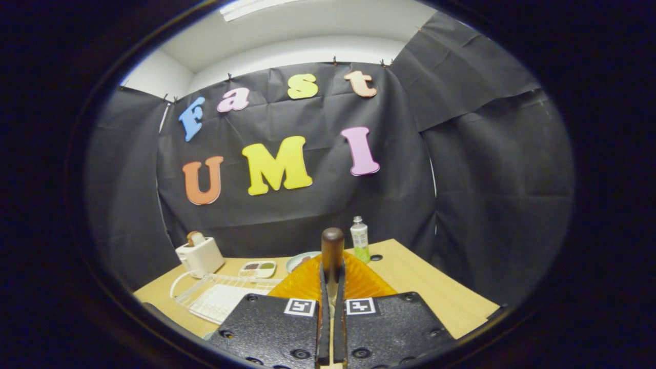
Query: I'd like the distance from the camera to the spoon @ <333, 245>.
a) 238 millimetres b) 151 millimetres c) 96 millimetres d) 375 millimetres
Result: c) 96 millimetres
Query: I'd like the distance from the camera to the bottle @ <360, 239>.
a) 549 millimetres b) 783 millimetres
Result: a) 549 millimetres
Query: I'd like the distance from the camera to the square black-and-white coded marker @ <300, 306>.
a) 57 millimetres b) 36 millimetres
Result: a) 57 millimetres
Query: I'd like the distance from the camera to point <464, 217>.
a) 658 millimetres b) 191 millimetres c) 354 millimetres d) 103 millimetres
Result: a) 658 millimetres
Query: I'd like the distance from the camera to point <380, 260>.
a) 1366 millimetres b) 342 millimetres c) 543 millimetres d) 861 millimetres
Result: c) 543 millimetres
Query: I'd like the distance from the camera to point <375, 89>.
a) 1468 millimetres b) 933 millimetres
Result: b) 933 millimetres
